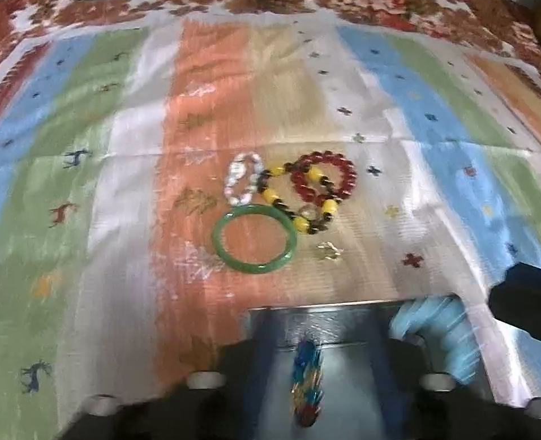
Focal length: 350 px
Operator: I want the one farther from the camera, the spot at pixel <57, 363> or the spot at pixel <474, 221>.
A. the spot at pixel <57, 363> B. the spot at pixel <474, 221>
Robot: B
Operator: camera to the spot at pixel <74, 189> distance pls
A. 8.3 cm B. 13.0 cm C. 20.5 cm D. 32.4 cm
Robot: D
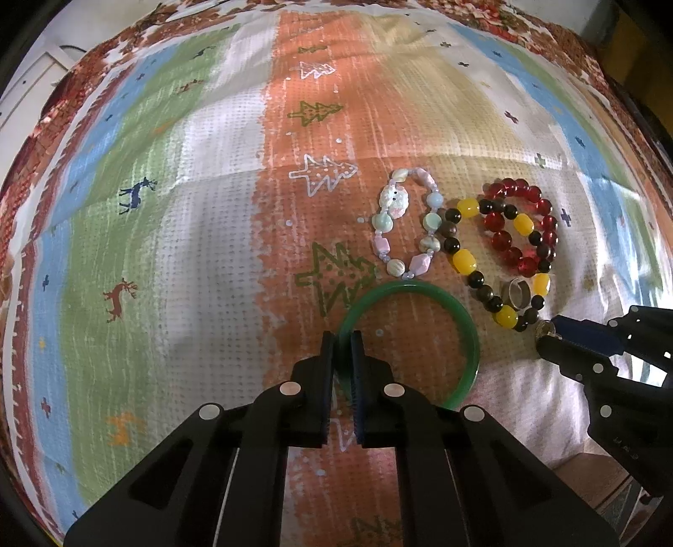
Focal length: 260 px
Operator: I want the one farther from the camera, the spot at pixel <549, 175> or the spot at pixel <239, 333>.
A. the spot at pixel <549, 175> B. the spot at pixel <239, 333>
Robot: A
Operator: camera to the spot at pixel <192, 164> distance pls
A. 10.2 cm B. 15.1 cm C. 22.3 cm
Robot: B
